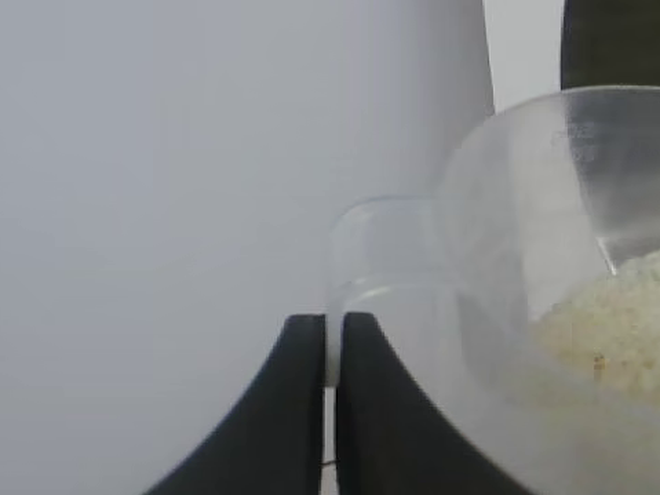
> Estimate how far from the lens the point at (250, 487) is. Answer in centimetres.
7.3
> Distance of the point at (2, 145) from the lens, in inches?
17.6
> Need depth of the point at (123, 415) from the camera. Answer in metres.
0.473
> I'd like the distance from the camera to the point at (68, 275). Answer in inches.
18.1
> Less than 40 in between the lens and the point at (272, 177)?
Yes
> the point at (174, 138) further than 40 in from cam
No
